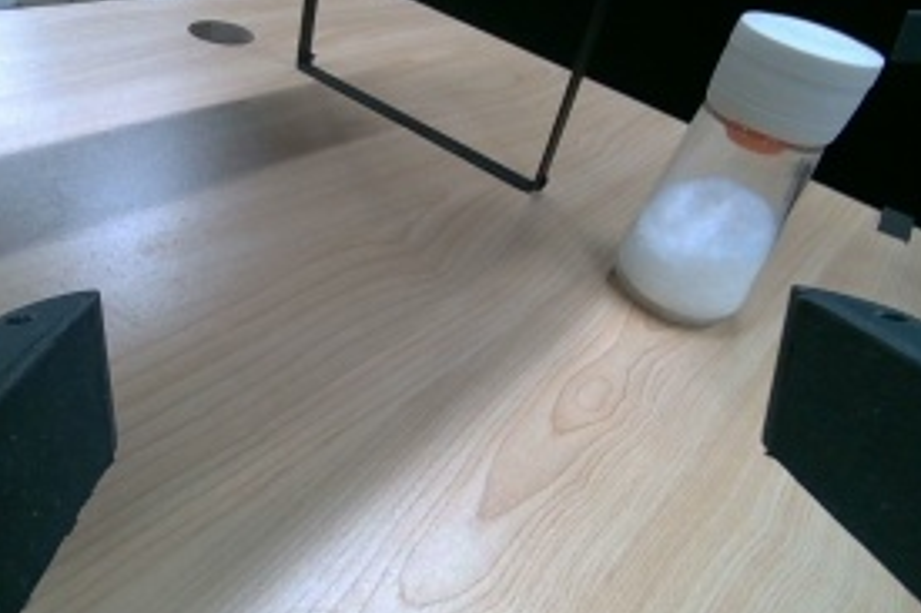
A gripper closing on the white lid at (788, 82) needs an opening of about 0.05 m.
